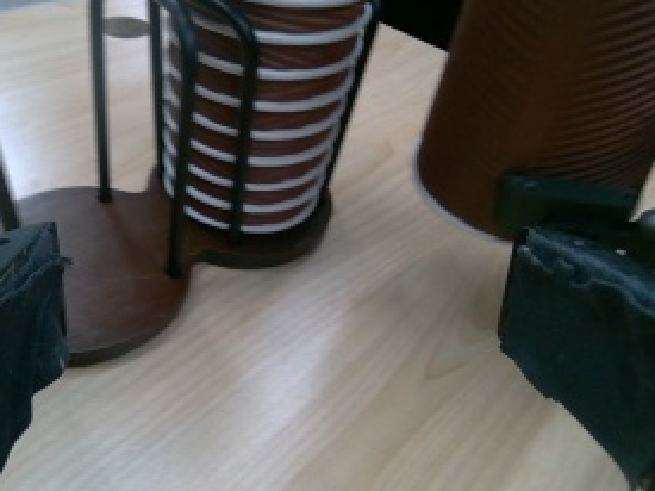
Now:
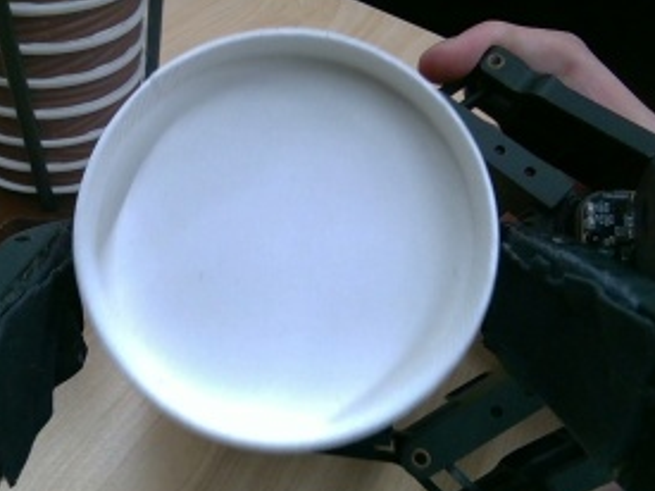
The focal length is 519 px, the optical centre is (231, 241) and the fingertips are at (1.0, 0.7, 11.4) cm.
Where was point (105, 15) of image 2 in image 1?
[323, 84]
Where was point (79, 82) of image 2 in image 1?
[289, 137]
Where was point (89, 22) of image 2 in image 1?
[310, 89]
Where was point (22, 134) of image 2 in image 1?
[233, 177]
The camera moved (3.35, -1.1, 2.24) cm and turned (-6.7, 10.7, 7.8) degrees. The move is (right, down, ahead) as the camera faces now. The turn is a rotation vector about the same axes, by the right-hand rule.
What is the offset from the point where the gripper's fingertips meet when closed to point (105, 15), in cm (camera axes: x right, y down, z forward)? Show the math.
Match in image 1: (323, 84)
Lens distortion: small
With the camera's turn undone = (323, 84) rotated by (6.7, -10.7, -7.8) degrees = (200, 12)
Shift in x = 200 − 105 = 95 px
Pixels from centre = 200 − 231 = -31 px
Depth = (focal length × move right − pixels from centre × move ahead) / shift = (519 × 3.35 − (-31) × 2.24) / 95 = (1738.65 − (-69.44)) / 95 = 1808.09 / 95 = 19.0 cm
Right of the camera = (x − centre x) × depth / focal length = (105 − 231) × 19.0 / 519 = -4.6 cm
Down from the camera = (y − centre y) × depth / focal length = (15 − 241) × 19.0 / 519 = -8.3 cm
Offset = (right, down, depth) − fingertips = (-4.6, -8.3, 19.0) − (1.0, 0.7, 11.4) = (-5.6, -9.0, 7.6) cm
Between the fingers? no
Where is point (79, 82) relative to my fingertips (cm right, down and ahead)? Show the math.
Match in image 1: (289, 137)
Lens distortion: small
With the camera's turn undone = (289, 137) rotated by (6.7, -10.7, -7.8) degrees = (173, 72)
Shift in x = 173 − 79 = 94 px
Pixels from centre = 173 − 231 = -58 px
Depth = (focal length × move right − pixels from centre × move ahead) / shift = (519 × 3.35 − (-58) × 2.24) / 94 = (1738.65 − (-129.92)) / 94 = 1868.57 / 94 = 19.9 cm
Right of the camera = (x − centre x) × depth / focal length = (79 − 231) × 19.9 / 519 = -5.8 cm
Down from the camera = (y − centre y) × depth / focal length = (82 − 241) × 19.9 / 519 = -6.1 cm
Offset = (right, down, depth) − fingertips = (-5.8, -6.1, 19.9) − (1.0, 0.7, 11.4) = (-6.8, -6.8, 8.5) cm
Between the fingers? no
